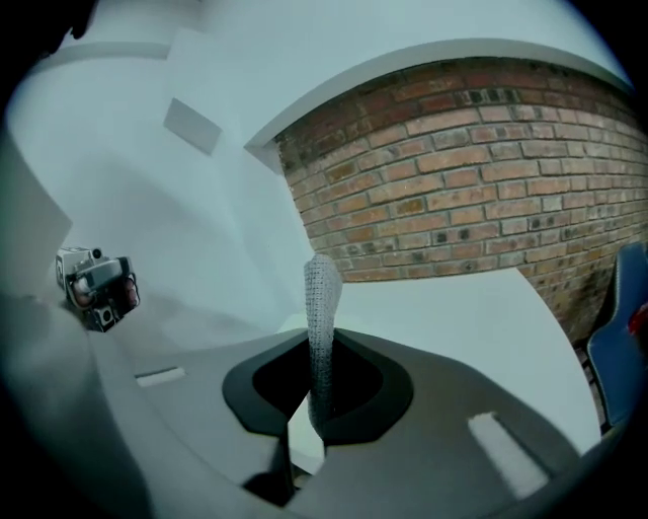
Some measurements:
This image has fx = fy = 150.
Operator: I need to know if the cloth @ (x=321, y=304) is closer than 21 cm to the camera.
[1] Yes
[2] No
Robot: 1
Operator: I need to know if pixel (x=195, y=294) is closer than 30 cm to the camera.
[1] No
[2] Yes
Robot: 1
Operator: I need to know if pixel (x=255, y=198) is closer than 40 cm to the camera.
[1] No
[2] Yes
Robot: 1
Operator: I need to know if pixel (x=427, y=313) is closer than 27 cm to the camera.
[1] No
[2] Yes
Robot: 1
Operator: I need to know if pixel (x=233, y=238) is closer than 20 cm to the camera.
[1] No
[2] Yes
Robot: 1
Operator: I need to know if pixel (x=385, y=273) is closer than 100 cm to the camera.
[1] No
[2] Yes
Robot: 2
